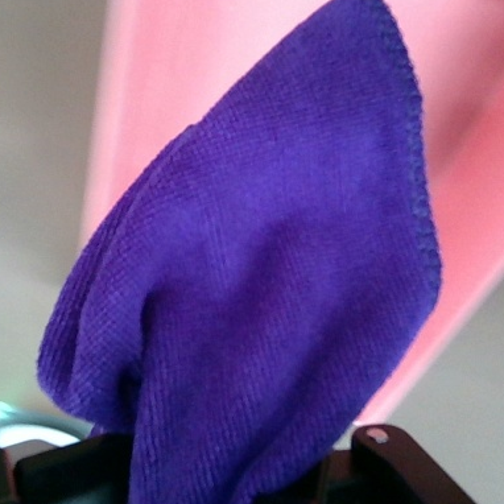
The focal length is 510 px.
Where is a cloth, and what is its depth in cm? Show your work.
Location: (257, 283)
Edges: (152, 161), (370, 399)
Size in the image = sqrt((370 - 152)**2 + (399 - 161)**2) = 323 px
Real size ~ 6.2 cm
Distance = focal length * real size / size in the image = 510 * 6.2 / 323 = 9.8 cm
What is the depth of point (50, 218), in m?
0.428
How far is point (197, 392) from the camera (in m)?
0.097
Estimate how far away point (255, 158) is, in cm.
9.4
